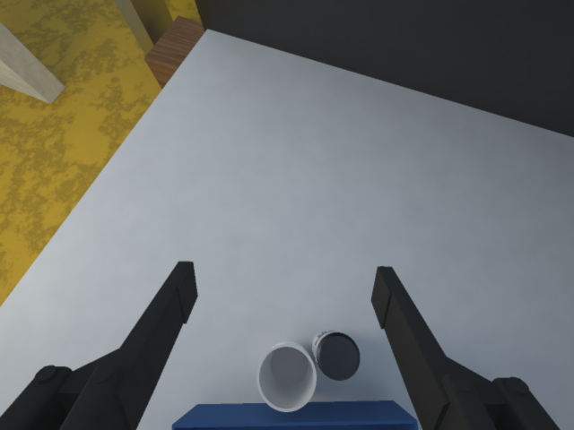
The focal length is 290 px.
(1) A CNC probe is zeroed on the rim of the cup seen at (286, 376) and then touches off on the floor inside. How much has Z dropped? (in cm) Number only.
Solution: 10.7
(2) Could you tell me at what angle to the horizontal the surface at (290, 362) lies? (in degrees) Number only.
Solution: 0
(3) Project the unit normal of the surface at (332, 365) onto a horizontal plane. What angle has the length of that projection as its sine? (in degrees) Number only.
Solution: 0
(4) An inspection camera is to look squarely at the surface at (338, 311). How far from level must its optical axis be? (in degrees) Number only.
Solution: 90
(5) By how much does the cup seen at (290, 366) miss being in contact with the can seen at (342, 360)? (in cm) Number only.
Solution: 0.5
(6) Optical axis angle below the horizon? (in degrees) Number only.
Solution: 69
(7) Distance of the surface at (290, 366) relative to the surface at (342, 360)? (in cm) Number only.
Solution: 14.9
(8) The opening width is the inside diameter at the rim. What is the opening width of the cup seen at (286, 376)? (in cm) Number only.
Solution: 6.9
